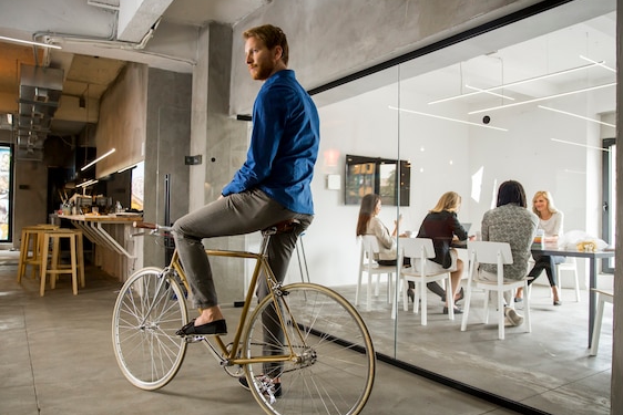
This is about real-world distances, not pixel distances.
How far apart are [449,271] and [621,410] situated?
1138 millimetres

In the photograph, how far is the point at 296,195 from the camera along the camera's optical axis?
75.6 inches

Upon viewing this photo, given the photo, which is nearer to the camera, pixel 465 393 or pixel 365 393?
pixel 365 393

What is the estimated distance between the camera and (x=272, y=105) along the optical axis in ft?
6.12

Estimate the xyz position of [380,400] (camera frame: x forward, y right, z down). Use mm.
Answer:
(2223, 328, 914)

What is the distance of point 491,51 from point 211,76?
2.96 meters

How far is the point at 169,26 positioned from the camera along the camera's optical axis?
15.5 ft

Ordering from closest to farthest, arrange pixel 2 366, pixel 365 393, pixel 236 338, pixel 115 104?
pixel 365 393 → pixel 236 338 → pixel 2 366 → pixel 115 104

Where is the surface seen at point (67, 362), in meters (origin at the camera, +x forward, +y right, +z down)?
(2.67, -1.41, 0.90)

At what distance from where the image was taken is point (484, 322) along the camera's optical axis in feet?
7.96

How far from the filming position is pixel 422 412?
6.87 feet

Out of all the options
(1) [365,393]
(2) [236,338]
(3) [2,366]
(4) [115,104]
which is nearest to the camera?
(1) [365,393]

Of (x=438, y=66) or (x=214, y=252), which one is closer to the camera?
(x=214, y=252)

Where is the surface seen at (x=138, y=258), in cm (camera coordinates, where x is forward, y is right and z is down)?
(538, -201, 59)

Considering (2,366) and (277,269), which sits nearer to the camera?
(277,269)

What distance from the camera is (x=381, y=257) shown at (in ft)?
10.3

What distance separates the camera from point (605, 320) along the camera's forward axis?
1930 mm

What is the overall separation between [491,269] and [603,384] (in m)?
0.70

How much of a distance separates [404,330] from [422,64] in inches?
62.4

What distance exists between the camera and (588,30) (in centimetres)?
211

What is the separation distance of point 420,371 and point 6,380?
85.9 inches

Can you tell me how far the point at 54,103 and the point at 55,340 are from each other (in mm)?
4375

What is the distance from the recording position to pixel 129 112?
644cm
